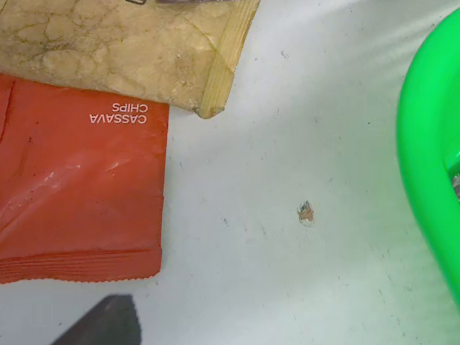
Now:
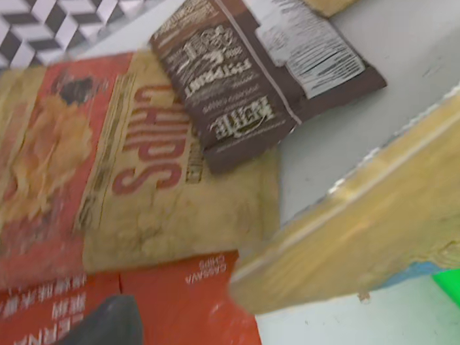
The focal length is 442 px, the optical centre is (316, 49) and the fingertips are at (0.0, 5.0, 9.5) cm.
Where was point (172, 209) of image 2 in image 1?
[95, 25]
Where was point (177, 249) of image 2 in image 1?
[86, 75]
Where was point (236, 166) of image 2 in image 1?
[196, 3]
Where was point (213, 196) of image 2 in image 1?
[153, 28]
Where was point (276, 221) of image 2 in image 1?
[226, 87]
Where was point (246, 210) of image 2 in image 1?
[190, 60]
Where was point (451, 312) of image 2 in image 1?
[413, 271]
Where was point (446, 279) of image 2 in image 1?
[433, 215]
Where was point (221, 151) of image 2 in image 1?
out of view
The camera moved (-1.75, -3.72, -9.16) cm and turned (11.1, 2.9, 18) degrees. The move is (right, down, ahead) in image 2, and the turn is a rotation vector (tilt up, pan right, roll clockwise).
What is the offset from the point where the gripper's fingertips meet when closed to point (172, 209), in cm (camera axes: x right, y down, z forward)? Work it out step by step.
In image 1: (95, 25)
Lens distortion: small
With the camera's turn undone = (95, 25) rotated by (-11.1, -2.9, -18) degrees = (78, 187)
Disparity in x = 78 - 172 = -94 px
Pixels from centre = 78 - 316 = -238 px
Depth = (focal length · move right - pixels from centre · move ahead) / disparity = (442 · (-1.75) - (-238) · (-9.16)) / (-94) = (-773.5 - 2180.08) / (-94) = -2953.58 / (-94) = 31.4 cm
Right of the camera ≈ -10.3 cm
Down from the camera ≈ 10.7 cm
Offset = (right, down, depth) - fingertips = (-10.3, 10.7, 31.4) - (0.0, 5.0, 9.5) = (-10.3, 5.7, 21.9) cm
Between the fingers? no
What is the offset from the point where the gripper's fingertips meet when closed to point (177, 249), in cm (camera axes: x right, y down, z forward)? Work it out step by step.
In image 1: (86, 75)
Lens distortion: small
With the camera's turn undone = (86, 75) rotated by (-11.1, -2.9, -18) degrees = (80, 244)
Disparity in x = 80 - 177 = -97 px
Pixels from centre = 80 - 316 = -236 px
Depth = (focal length · move right - pixels from centre · move ahead) / disparity = (442 · (-1.75) - (-236) · (-9.16)) / (-97) = (-773.5 - 2161.76) / (-97) = -2935.26 / (-97) = 30.3 cm
Right of the camera ≈ -9.6 cm
Down from the camera ≈ 12.9 cm
Offset = (right, down, depth) - fingertips = (-9.6, 12.9, 30.3) - (0.0, 5.0, 9.5) = (-9.6, 7.9, 20.8) cm
Between the fingers? no
